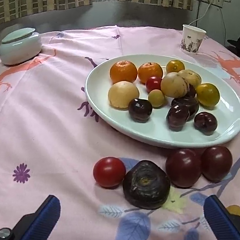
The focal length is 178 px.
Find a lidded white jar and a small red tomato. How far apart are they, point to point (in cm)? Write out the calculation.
Lidded white jar: pixel (20, 46), depth ≈ 35.9 cm
Small red tomato: pixel (109, 171), depth ≈ 16.6 cm
Difference in the image plane ≈ 40.6 cm
Depth difference = 35.9 - 16.6 = 19.3 cm
Total distance = √(difference in the image plane² + depth difference²) = √(40.6² + 19.3²) = 45.0 cm
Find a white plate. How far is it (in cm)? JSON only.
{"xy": [233, 135], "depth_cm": 19.7}
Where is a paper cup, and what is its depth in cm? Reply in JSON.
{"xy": [192, 39], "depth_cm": 42.2}
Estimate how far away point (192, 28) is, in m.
0.44
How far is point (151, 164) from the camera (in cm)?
17.9
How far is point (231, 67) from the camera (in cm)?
41.5
